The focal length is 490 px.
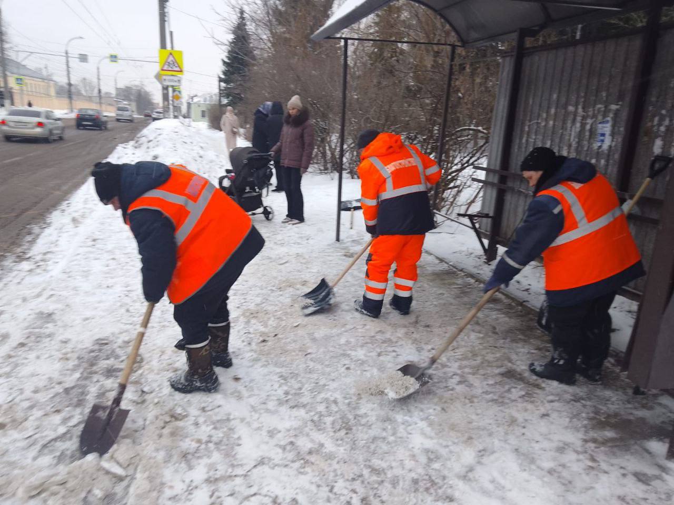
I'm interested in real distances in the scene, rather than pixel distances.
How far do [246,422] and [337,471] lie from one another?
649 mm

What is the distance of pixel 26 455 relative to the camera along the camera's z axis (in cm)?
252

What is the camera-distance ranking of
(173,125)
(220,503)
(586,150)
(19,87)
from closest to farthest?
1. (220,503)
2. (586,150)
3. (173,125)
4. (19,87)

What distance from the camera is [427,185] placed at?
4.12 meters

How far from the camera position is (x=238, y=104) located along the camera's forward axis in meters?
26.1

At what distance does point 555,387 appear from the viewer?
10.3 ft

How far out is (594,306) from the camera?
306cm

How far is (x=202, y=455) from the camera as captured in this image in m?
2.52

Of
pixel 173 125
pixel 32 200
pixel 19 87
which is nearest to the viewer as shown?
pixel 32 200

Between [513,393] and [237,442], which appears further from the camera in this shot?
[513,393]

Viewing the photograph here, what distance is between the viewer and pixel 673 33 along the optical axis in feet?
11.1

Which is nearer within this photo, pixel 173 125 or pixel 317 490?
pixel 317 490

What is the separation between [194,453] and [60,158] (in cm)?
1510

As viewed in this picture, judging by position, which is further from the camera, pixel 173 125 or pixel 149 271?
pixel 173 125

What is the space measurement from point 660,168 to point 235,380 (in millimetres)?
3173

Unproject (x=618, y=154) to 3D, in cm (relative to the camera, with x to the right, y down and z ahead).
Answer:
(223, -78, 386)

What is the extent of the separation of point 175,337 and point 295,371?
108cm

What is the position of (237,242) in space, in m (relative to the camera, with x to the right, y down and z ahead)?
(-0.60, -0.06, 2.94)

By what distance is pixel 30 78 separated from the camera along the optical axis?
77438mm

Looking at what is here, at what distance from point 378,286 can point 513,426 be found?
1.63 metres

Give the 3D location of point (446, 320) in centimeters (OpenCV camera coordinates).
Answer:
(94, 59, 420)

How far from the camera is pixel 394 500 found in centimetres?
227

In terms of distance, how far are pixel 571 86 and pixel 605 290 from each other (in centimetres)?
238
